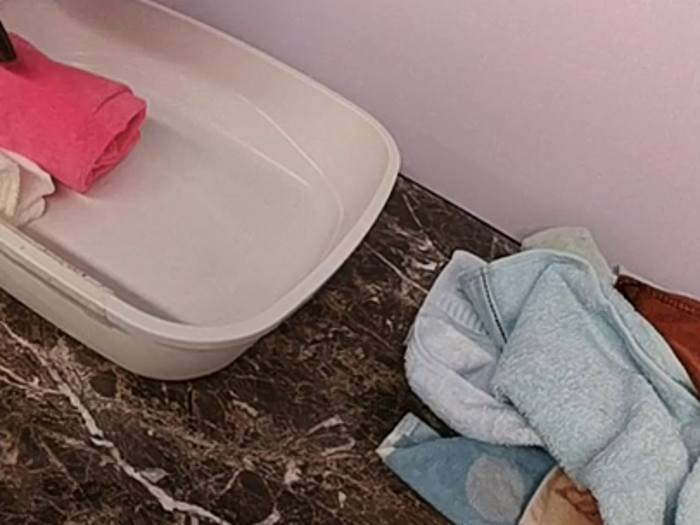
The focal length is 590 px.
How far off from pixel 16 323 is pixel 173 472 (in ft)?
0.419

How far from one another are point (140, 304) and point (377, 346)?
15.8 centimetres

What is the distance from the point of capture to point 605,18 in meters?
0.440

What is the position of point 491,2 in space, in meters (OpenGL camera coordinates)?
(0.121, 0.224, -0.467)

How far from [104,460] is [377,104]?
41.1cm

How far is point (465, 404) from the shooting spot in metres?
0.337

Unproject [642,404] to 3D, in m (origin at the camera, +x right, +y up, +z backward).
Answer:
(0.163, -0.076, -0.295)

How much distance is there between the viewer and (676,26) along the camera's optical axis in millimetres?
420

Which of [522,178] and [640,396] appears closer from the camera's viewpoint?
[640,396]

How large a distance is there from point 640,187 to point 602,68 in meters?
0.120

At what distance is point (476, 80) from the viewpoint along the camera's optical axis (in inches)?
20.18

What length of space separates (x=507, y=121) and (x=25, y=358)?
17.26 inches

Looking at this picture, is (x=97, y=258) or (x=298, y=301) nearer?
(x=298, y=301)

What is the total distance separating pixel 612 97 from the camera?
475 millimetres

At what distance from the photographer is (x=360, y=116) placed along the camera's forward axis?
438 mm

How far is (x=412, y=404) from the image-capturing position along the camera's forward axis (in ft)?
1.219

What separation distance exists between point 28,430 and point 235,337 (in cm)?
12.6

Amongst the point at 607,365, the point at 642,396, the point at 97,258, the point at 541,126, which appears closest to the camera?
the point at 642,396

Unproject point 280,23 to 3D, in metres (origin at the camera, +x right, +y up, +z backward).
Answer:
(-0.065, 0.232, -0.540)

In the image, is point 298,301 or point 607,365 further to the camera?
point 607,365

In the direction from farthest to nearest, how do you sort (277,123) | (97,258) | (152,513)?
(277,123) → (97,258) → (152,513)

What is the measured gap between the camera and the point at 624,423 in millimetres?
291

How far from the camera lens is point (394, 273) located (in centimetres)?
45.5
